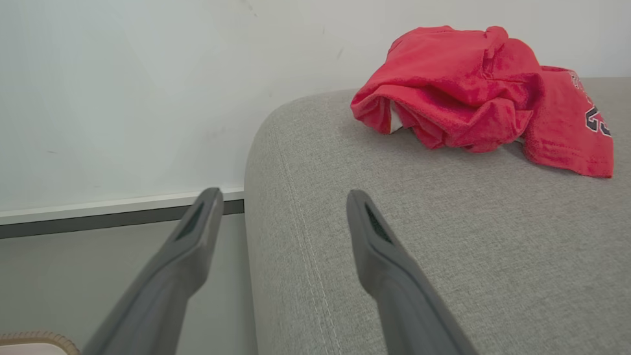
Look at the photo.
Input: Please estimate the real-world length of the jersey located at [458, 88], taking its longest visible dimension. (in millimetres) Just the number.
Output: 189
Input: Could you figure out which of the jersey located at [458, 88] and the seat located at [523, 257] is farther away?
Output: jersey
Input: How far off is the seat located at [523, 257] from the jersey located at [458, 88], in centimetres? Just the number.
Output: 13.5
